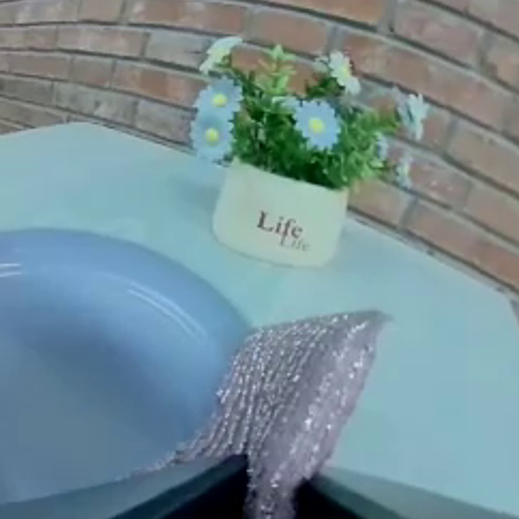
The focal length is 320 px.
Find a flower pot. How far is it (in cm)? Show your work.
Position in the image: (277, 219)
Edge pixels: (217, 201), (339, 235)
Span in the image = sqrt((339 - 217)**2 + (235 - 201)**2) = 127 px
True span ~ 11.3 cm
Depth = focal length * true span / span in the image = 320 * 11.3 / 127 = 28.5 cm
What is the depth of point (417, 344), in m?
0.253
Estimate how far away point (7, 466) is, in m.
0.108
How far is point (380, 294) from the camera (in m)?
0.299
